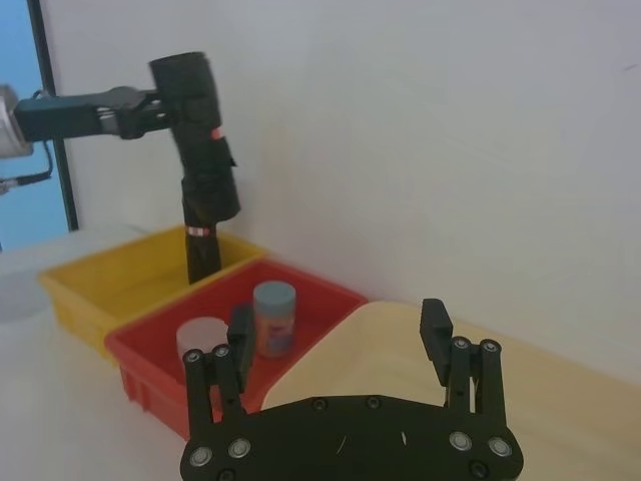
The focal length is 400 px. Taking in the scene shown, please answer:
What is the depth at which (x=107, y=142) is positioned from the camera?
2.492ft

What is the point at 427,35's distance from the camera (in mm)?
374

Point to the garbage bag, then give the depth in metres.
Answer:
(202,139), 0.402 metres

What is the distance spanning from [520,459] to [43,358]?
50.2 cm

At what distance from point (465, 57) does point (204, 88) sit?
246mm

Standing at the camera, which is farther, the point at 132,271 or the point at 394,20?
the point at 132,271

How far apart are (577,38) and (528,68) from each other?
3.8 cm

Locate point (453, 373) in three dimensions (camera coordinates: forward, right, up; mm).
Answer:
(140, 47, -48)

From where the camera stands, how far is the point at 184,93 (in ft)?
1.225

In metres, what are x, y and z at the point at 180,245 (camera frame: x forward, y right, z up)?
(0.618, -0.223, -0.007)

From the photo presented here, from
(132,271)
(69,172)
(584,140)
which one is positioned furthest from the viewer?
(69,172)

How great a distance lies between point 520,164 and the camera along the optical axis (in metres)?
0.360

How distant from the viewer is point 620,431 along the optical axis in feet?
1.209

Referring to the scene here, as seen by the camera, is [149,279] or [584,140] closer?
[584,140]

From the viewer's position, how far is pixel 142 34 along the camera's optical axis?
24.11 inches

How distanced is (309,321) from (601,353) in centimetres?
32.3

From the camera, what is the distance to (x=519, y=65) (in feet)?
1.095

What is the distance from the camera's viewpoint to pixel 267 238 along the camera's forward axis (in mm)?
583
